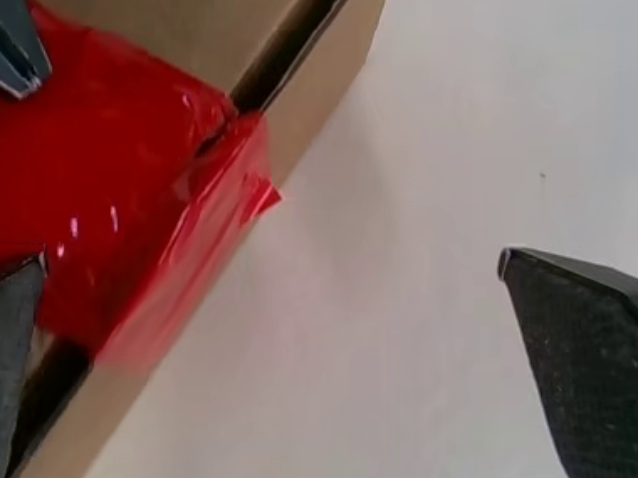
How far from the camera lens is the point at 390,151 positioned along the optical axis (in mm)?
179

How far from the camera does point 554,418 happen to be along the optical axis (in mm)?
93

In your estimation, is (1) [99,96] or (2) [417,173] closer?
(1) [99,96]

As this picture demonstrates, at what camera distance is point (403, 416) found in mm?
160

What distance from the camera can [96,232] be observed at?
99 mm

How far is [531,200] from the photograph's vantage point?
17.5 cm

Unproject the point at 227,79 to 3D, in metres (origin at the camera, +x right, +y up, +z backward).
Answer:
(-0.016, 0.028, -0.116)

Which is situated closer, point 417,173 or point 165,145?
point 165,145

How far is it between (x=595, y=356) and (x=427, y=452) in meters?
0.083

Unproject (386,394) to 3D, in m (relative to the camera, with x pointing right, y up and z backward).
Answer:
(0.016, -0.037, -0.162)

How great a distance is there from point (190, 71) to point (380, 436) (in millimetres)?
96

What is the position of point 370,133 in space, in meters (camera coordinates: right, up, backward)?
(0.013, 0.029, -0.181)

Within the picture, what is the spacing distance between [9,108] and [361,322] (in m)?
0.098

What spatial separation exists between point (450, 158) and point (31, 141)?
113 mm

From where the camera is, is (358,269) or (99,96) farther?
(358,269)

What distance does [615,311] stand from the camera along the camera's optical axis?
0.256 ft

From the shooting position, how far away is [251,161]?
115 millimetres

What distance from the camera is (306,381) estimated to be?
0.163m

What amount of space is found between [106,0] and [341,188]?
0.081m

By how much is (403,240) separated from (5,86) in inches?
4.16

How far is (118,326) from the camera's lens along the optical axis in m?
0.099
